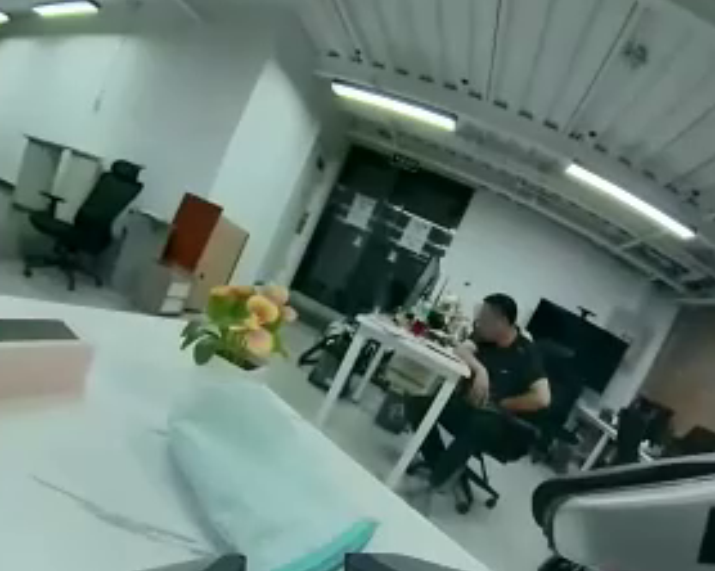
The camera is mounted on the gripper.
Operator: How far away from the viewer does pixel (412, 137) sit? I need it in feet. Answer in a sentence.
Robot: In this image, the depth of pixel (412, 137) is roughly 15.3 ft.
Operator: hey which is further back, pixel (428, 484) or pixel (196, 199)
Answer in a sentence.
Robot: Of pixel (428, 484) and pixel (196, 199), the more remote from the camera is pixel (196, 199).
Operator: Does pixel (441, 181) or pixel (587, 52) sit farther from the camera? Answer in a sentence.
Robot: Of pixel (441, 181) and pixel (587, 52), the more distant from the viewpoint is pixel (441, 181).
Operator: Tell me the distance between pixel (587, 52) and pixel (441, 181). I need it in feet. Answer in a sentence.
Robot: In the real scene, pixel (587, 52) and pixel (441, 181) are separated by 8.7 ft, point to point.
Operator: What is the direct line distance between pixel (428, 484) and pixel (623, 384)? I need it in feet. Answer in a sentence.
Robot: The Euclidean distance from pixel (428, 484) to pixel (623, 384) measures 11.3 ft.
